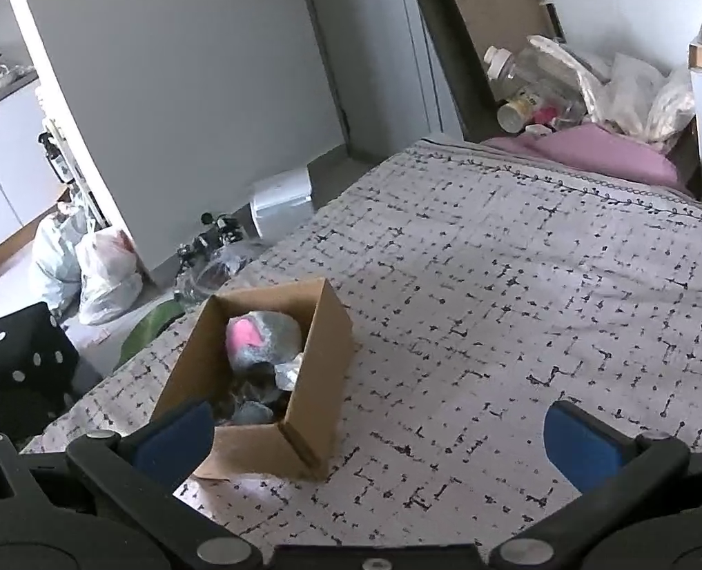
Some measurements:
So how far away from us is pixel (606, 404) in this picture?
0.427 m.

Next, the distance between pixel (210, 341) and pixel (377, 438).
0.224 m.

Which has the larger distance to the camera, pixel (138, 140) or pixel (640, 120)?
Pixel (138, 140).

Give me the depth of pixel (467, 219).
0.713 m.

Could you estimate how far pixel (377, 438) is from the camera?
0.485 m.

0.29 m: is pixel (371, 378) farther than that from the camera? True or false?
True.

